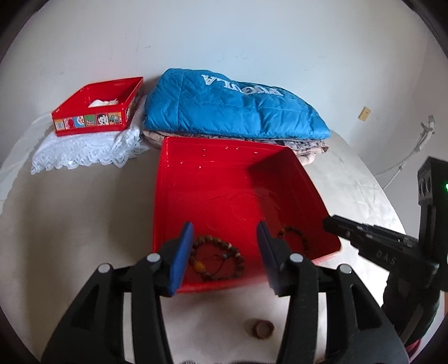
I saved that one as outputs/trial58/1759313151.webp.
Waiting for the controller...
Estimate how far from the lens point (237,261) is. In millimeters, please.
226

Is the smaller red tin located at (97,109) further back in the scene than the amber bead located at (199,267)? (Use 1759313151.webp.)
Yes.

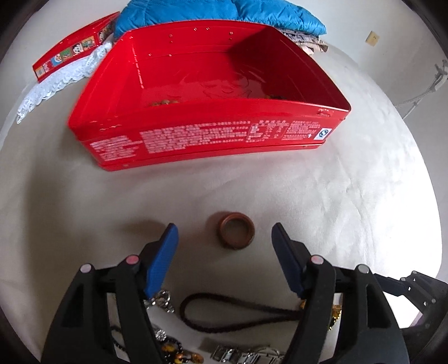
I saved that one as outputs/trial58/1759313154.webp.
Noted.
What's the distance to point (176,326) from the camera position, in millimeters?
98

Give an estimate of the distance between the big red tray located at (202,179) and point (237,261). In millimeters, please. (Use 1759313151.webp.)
162

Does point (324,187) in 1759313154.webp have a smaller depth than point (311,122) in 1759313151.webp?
Yes.

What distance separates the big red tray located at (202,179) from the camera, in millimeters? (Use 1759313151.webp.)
318

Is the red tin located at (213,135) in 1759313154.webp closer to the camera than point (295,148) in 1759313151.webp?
Yes.

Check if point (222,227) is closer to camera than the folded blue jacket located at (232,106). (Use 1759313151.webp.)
Yes.

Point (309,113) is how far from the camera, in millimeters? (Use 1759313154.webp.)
119

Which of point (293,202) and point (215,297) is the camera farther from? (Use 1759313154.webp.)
point (293,202)

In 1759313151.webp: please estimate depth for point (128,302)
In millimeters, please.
152

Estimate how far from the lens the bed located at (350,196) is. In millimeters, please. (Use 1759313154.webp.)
161

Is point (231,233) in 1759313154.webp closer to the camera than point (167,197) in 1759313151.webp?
Yes.

